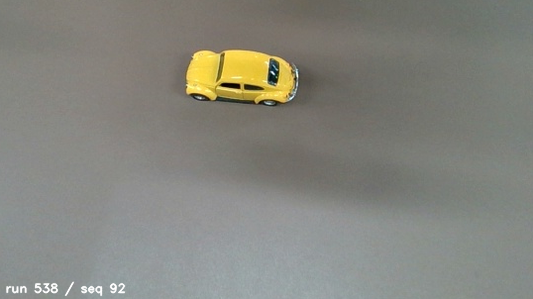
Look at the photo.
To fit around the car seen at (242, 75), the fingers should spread 5.0 centimeters.
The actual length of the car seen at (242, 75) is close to 11.0 centimeters.
